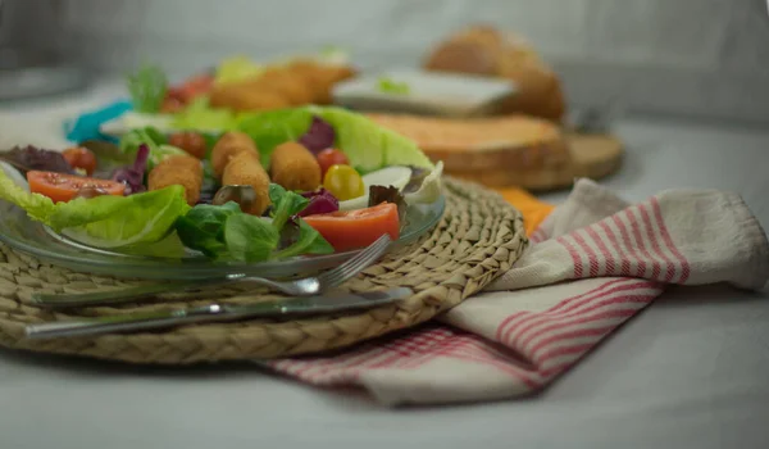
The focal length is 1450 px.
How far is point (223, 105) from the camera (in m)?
1.25
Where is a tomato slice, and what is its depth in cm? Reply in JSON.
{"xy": [69, 185], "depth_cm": 85.3}
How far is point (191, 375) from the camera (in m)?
0.75
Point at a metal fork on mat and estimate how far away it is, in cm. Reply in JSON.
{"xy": [178, 286], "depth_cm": 77.0}
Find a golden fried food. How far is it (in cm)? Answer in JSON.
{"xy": [249, 177], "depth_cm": 85.4}
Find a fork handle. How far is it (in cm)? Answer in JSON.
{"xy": [117, 294], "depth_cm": 75.7}
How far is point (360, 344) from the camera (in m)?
0.77
